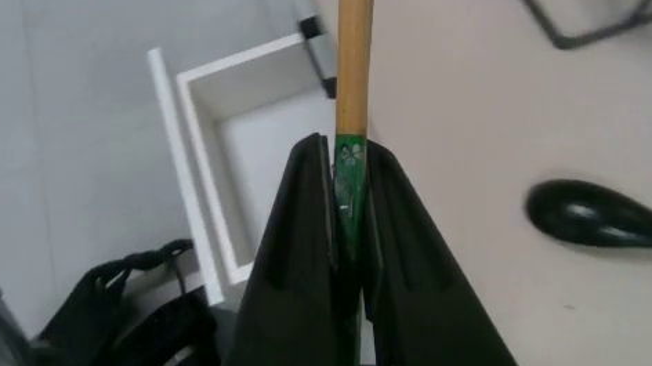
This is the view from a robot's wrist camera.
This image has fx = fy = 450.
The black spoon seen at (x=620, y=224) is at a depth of 26 cm.
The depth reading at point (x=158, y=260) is 88 cm.
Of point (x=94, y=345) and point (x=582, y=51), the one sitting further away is point (x=94, y=345).
